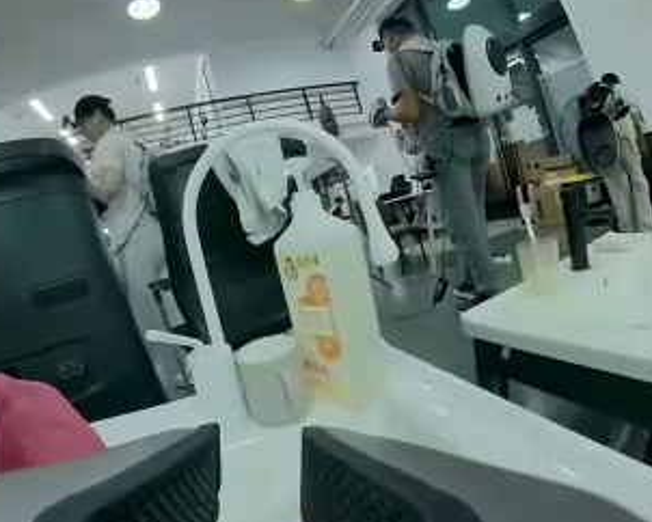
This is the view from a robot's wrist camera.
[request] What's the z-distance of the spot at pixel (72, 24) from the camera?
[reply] Roughly 3.472 m from the viewpoint.
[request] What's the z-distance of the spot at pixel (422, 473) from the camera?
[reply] Roughly 0.072 m from the viewpoint.
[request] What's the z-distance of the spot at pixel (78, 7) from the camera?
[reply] Roughly 3.295 m from the viewpoint.
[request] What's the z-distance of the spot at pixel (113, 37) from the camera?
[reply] Roughly 4.093 m from the viewpoint.
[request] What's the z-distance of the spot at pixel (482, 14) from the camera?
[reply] Roughly 4.173 m from the viewpoint.
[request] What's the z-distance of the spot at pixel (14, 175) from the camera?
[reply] Roughly 0.459 m from the viewpoint.
